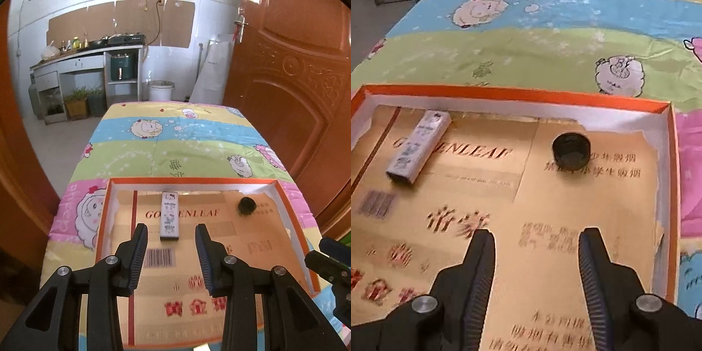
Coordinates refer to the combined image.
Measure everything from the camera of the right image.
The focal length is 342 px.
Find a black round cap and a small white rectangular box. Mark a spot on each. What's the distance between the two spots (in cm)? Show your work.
Black round cap: at (571, 150), depth ≈ 26.3 cm
Small white rectangular box: at (419, 154), depth ≈ 27.3 cm
Offset across the image ≈ 12.5 cm
Depth offset = 27.3 - 26.3 = 1.0 cm
Straight-line distance = sqrt(offset across the image^2 + depth offset^2) = sqrt(12.5^2 + 1.0^2) = 12.5 cm
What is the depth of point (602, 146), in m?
0.274
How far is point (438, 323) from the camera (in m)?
0.074
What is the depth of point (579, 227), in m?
0.229
